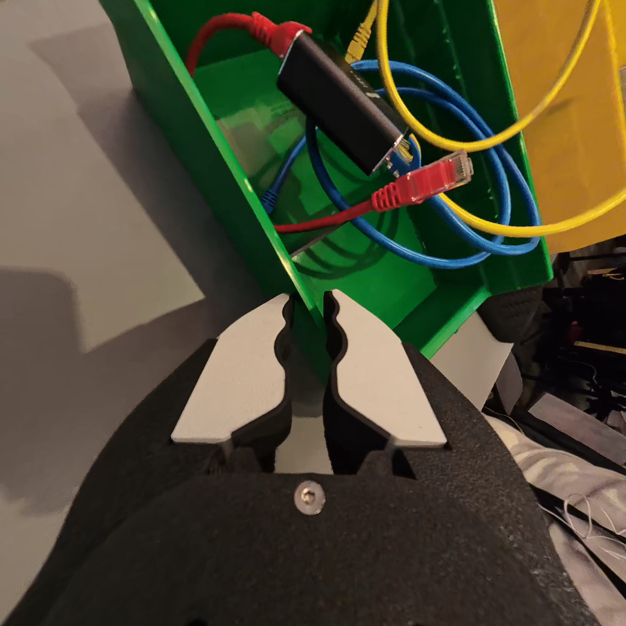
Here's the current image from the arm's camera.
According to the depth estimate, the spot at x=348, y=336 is 96 mm from the camera.
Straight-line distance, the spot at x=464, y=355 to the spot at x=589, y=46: 306 mm.
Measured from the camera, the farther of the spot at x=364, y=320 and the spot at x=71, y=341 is the spot at x=71, y=341.
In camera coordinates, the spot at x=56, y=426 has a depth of 157 mm.
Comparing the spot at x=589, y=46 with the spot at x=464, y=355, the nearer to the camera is the spot at x=589, y=46.
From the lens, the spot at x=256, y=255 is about 154 mm away.
